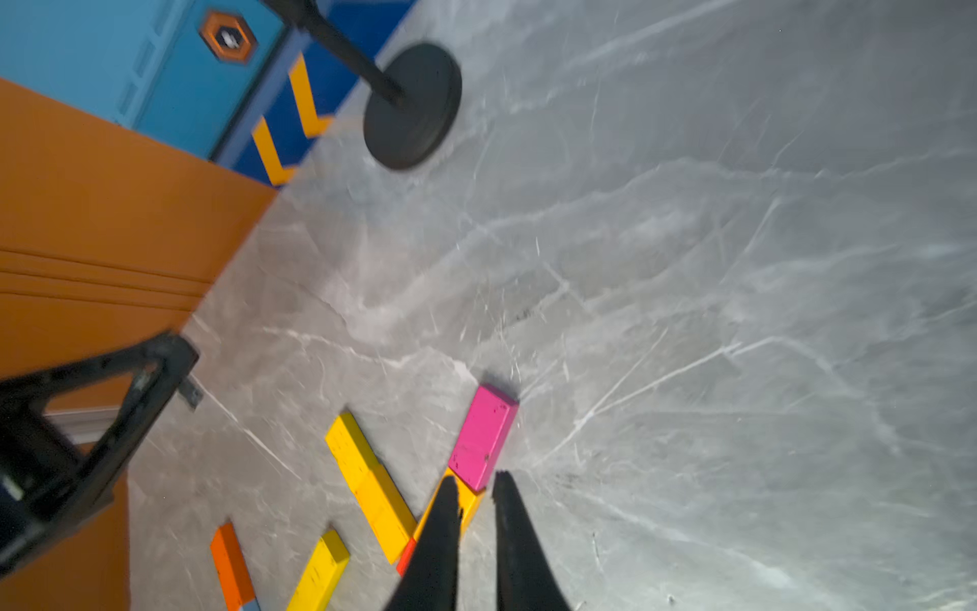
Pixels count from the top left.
Tell me whether the jaws would still fall short of the pink block seen at (483, 434) once pushed 3in along their axis. yes
